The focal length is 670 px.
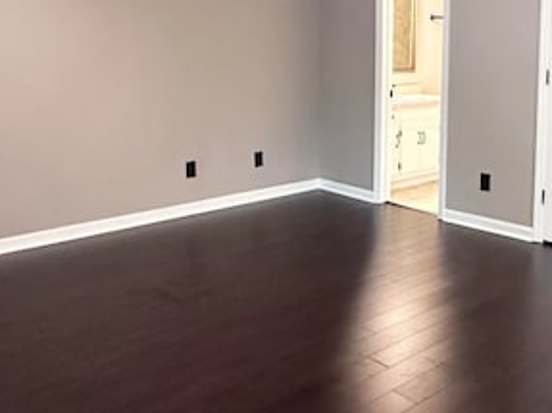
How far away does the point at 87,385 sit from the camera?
2.85 meters

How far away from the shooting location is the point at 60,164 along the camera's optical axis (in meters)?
4.60

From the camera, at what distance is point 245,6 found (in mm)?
5193

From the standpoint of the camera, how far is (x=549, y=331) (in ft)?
9.95

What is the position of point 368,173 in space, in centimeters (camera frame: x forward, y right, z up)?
(551, 77, 27)

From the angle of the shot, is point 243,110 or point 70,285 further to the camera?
point 243,110

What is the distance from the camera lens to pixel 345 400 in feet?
8.48

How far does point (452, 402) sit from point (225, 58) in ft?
11.2

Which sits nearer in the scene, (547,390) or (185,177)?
(547,390)

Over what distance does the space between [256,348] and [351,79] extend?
10.0ft

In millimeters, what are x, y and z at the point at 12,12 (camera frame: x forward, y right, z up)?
(4222, -1568, 1188)

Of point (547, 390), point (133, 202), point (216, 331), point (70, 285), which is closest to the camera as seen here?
point (547, 390)

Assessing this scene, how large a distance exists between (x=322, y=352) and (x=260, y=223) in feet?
6.84

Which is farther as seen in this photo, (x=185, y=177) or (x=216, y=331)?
(x=185, y=177)

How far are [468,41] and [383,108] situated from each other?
103 centimetres

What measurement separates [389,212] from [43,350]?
279cm

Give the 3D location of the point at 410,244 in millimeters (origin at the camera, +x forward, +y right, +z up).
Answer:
(4359, 887, -251)

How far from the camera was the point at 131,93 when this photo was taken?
479 centimetres

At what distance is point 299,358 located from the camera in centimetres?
293

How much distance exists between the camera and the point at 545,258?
400cm

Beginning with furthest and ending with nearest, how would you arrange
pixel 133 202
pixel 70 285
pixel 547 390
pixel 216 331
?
1. pixel 133 202
2. pixel 70 285
3. pixel 216 331
4. pixel 547 390

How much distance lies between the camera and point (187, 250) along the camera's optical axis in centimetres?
443

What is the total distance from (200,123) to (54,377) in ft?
8.55
